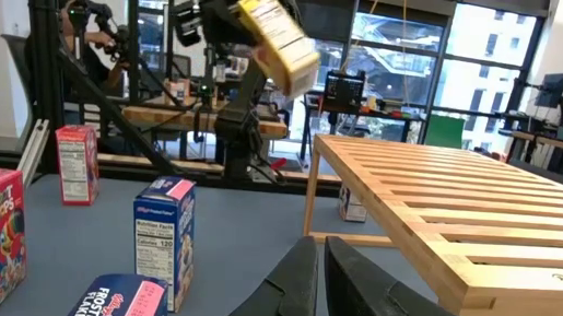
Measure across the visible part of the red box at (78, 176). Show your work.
Real span ~ 12.5 cm
Edge pixels: (75, 126), (81, 205)
Span in pixels = sqrt((81 - 75)**2 + (205 - 126)**2) = 79 px
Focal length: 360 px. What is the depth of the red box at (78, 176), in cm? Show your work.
Distance = focal length * real span / span in pixels = 360 * 12.5 / 79 = 57.0 cm
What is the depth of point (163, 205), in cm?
32.4
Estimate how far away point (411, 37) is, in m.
3.920
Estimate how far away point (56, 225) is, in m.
0.503
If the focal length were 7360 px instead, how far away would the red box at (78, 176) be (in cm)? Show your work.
Distance = focal length * real span / span in pixels = 7360 * 12.5 / 79 = 1164.6 cm
